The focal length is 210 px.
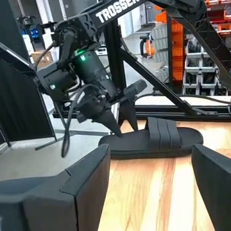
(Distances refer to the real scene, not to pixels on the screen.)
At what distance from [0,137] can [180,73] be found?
2.082 meters

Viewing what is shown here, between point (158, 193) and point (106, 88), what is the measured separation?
245 millimetres

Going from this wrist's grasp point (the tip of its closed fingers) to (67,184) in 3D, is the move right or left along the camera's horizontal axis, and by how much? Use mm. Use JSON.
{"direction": "left", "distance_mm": 33}

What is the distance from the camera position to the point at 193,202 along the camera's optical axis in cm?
38.8

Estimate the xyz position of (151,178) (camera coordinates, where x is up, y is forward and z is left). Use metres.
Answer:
(-0.142, 0.460, -0.081)

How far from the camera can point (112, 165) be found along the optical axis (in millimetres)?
514

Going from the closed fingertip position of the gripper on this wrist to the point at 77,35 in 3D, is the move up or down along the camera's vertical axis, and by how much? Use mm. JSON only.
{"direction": "up", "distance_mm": 175}

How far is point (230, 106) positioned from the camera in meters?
0.603

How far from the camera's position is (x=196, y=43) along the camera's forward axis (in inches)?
76.93

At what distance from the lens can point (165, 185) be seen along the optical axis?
17.20 inches

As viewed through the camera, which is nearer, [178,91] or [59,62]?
[59,62]

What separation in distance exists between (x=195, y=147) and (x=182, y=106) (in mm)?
541

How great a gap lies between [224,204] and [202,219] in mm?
340

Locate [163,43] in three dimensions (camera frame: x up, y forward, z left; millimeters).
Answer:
(865, 2449, -584)

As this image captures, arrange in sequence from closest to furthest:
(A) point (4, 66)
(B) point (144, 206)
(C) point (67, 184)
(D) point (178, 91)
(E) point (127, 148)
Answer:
(C) point (67, 184) < (B) point (144, 206) < (E) point (127, 148) < (A) point (4, 66) < (D) point (178, 91)

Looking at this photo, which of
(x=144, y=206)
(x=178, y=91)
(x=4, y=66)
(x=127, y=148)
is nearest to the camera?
(x=144, y=206)

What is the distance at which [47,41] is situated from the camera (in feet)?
14.329

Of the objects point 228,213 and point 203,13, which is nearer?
point 228,213

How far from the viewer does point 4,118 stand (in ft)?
6.941

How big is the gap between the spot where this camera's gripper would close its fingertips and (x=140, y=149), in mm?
403

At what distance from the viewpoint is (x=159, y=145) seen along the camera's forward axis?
1.612ft

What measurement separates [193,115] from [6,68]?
5.816 ft

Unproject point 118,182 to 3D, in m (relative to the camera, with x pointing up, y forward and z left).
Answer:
(-0.151, 0.467, -0.007)

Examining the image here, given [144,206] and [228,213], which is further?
[144,206]

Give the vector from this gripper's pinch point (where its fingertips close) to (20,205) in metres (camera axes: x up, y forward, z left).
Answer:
(0.004, -0.072, 0.034)

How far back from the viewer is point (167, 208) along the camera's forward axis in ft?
1.272

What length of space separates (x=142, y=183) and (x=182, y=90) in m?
1.961
